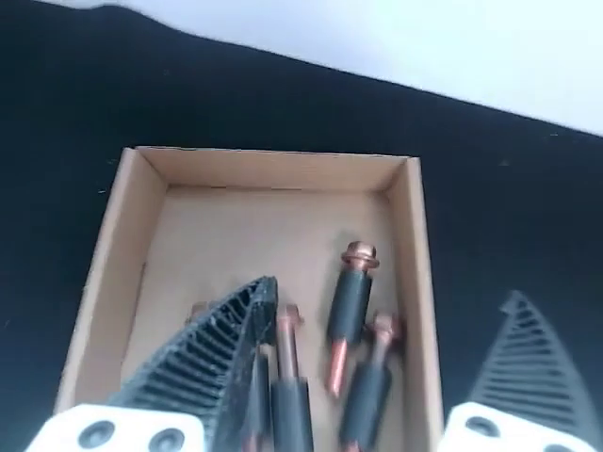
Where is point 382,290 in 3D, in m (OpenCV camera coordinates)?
(0.047, 0.038, 0.231)

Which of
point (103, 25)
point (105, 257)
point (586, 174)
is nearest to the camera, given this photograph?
point (105, 257)

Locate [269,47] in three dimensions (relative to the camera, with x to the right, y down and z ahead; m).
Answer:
(-0.018, -0.117, 0.292)

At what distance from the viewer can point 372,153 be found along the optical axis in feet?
0.887

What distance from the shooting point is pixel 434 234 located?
0.246m

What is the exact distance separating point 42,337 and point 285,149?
0.176 meters

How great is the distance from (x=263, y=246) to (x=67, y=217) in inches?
4.75

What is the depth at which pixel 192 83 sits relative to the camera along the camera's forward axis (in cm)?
29.5

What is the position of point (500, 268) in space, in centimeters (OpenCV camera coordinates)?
(11.2, 2.7, 23.6)

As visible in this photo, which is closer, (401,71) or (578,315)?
(578,315)

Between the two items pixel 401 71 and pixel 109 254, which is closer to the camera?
pixel 109 254

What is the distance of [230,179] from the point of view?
251 millimetres

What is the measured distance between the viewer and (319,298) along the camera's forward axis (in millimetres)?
231

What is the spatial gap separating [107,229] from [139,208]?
0.027m

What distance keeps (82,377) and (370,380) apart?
5.13 inches

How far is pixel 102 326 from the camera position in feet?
0.664

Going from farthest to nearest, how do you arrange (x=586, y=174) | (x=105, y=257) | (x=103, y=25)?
(x=103, y=25) → (x=586, y=174) → (x=105, y=257)

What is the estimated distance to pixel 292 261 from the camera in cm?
24.0

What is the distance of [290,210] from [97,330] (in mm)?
117

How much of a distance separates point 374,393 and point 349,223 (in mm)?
91

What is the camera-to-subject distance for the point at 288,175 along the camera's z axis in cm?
24.3

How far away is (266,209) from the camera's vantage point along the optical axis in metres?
0.252

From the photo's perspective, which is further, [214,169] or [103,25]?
[103,25]
